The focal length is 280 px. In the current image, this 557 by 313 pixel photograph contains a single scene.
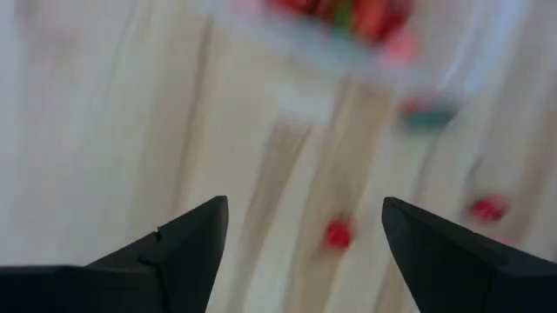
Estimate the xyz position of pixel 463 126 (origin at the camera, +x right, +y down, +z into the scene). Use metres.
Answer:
(0.146, -0.027, 0.224)

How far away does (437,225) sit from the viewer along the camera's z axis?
7.9cm

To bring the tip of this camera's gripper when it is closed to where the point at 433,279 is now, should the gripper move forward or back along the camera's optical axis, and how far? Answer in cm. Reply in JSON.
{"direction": "back", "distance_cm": 3.3}

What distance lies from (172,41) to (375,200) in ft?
0.616

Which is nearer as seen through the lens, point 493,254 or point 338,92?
point 493,254

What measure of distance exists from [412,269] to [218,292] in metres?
0.169

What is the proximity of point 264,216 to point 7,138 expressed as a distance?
0.177 metres

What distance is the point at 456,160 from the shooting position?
0.745 ft

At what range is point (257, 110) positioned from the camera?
200mm

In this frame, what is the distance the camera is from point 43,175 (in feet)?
0.612

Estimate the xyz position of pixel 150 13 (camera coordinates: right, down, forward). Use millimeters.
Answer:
(-85, -96, 182)

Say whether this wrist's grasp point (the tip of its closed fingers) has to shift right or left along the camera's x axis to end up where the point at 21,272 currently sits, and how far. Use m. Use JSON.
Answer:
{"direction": "left", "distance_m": 0.043}

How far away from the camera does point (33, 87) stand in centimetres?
17.9

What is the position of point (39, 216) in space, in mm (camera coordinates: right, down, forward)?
(-165, 39, 190)

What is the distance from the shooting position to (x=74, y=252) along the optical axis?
19.6cm

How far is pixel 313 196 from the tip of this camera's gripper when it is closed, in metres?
0.106

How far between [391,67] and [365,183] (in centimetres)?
8.9

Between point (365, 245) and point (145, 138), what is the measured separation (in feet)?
0.604

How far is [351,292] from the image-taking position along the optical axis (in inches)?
9.03

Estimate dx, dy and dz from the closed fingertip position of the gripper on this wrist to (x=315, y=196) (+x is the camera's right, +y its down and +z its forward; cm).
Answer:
(1.6, 0.9, 10.5)

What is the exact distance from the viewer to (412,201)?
227mm

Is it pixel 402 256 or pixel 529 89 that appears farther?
pixel 529 89

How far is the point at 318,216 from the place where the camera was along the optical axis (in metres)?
0.217

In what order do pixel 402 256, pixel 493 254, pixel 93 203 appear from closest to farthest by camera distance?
pixel 493 254 < pixel 402 256 < pixel 93 203

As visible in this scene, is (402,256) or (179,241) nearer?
(179,241)

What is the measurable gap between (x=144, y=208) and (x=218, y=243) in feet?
0.430

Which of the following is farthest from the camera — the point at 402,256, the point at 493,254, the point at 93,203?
the point at 93,203
